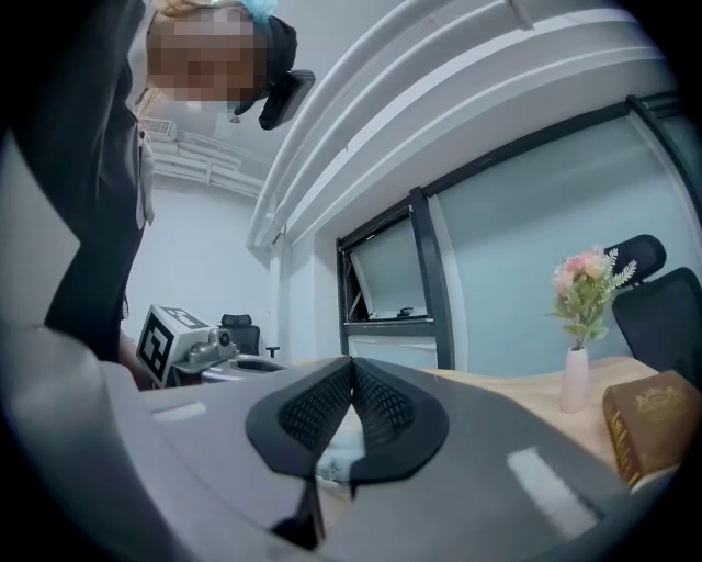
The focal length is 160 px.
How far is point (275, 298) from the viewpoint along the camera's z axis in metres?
1.757

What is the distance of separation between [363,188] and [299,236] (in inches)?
43.15

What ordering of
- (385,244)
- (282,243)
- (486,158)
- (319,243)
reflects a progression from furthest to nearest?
(282,243), (319,243), (385,244), (486,158)

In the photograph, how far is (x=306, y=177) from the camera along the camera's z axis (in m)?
1.076

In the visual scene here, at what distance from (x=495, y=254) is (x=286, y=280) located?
1998mm

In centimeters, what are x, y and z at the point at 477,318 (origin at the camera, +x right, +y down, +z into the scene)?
(66.5, 22.0, 74.8)

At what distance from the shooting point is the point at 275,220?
1.561m

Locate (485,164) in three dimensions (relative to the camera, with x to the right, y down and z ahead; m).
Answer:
(0.770, -0.663, 0.693)

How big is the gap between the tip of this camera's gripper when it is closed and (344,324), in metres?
1.412

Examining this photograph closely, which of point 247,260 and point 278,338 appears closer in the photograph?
point 278,338

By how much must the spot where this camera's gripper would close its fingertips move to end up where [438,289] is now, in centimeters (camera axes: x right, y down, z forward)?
(47.0, 1.0, 73.4)

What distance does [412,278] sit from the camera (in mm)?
1216

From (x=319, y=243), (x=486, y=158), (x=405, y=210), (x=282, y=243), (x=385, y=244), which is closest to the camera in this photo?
(x=486, y=158)

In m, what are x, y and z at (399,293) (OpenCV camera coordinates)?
(0.390, 0.133, 1.347)

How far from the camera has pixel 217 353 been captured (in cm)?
14.7

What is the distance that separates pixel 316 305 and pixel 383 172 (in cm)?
112.3

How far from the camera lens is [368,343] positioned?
1327 mm

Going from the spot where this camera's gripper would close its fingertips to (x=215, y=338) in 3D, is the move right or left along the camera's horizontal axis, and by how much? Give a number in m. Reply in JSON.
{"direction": "left", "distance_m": 0.154}

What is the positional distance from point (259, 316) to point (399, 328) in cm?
180.3

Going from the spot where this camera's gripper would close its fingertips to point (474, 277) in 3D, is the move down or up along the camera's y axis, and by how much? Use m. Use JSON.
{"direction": "up", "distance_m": 0.056}

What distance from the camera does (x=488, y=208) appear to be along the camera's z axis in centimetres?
73.1

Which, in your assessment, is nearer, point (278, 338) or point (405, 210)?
point (405, 210)

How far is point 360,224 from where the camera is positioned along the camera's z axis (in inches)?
56.44

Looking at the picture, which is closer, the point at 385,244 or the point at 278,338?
the point at 385,244

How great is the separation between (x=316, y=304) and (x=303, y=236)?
82.6cm

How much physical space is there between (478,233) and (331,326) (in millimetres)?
1301

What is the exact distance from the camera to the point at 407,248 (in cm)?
121.0
